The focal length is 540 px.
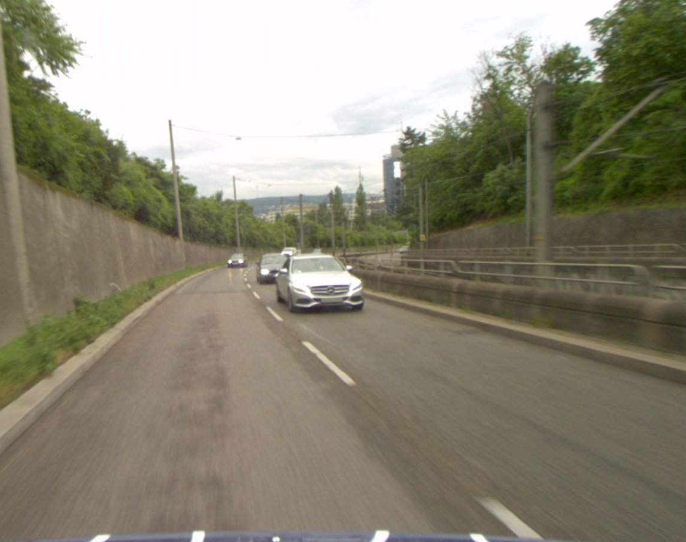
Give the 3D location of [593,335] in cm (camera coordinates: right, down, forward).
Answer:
(327, 89, 880)

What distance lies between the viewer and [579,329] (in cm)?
904

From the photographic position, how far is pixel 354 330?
11255 mm

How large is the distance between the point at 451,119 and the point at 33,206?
203 feet

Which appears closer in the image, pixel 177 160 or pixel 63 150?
pixel 63 150

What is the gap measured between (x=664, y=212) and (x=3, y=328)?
33.0 m

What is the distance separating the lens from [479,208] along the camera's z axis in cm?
6259

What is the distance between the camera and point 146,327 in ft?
39.0

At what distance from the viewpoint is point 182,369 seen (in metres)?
7.65

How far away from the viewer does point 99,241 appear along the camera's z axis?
15.3 meters

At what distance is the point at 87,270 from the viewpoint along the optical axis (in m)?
13.2

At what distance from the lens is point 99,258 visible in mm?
14948

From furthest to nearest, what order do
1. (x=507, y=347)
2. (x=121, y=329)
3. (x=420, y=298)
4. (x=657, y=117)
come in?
(x=657, y=117), (x=420, y=298), (x=121, y=329), (x=507, y=347)

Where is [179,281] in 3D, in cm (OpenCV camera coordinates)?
(-871, 57, 2738)

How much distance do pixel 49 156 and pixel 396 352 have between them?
39.1ft

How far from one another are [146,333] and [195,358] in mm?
3212

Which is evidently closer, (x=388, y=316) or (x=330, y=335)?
(x=330, y=335)

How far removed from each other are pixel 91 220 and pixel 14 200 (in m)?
6.51

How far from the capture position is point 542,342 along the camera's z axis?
30.3 ft

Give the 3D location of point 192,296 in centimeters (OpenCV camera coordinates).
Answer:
(-582, 99, 1991)

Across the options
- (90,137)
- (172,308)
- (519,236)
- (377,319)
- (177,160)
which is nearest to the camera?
(377,319)

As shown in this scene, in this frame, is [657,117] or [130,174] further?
[657,117]

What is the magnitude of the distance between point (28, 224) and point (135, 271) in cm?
1205
